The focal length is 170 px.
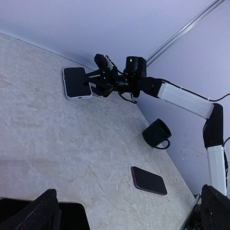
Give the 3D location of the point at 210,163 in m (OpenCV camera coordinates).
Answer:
(0.287, 0.148, 0.438)

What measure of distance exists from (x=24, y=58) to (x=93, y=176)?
370mm

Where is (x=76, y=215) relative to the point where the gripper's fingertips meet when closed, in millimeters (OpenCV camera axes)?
(-74, 114, 146)

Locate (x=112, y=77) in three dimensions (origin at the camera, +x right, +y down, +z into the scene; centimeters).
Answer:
(-0.7, -11.4, 51.5)

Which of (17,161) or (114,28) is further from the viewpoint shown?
(114,28)

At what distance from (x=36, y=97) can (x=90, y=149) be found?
17.7 cm

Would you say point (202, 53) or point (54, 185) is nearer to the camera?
point (54, 185)

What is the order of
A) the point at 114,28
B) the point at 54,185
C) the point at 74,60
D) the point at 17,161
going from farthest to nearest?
the point at 74,60 > the point at 114,28 > the point at 54,185 > the point at 17,161

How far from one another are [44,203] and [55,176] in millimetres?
218

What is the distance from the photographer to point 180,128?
786mm

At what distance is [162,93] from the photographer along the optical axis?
50.9 cm

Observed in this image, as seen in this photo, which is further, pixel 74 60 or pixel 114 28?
pixel 74 60

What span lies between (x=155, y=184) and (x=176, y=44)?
74.6 cm

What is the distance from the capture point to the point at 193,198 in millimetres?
622

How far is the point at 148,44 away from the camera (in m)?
0.81

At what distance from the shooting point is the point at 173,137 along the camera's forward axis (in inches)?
31.64

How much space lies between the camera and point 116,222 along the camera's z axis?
294mm

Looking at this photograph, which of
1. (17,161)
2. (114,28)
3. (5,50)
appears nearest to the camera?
(17,161)

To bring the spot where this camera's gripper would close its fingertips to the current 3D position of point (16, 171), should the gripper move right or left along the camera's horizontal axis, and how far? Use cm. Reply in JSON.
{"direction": "left", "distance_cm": 16.5}

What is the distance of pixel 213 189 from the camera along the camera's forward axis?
0.08 m

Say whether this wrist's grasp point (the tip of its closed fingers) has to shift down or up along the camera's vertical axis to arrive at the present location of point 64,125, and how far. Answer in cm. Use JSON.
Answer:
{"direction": "up", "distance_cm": 2.7}

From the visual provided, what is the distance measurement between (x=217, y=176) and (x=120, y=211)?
316 millimetres

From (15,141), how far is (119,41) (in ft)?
2.04

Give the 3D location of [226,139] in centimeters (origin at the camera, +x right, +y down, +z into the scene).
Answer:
(50.5, 11.3, 64.6)

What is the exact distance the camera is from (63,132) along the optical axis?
0.37 meters

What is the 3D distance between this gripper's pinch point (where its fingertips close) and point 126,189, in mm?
320

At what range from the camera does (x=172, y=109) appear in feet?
2.69
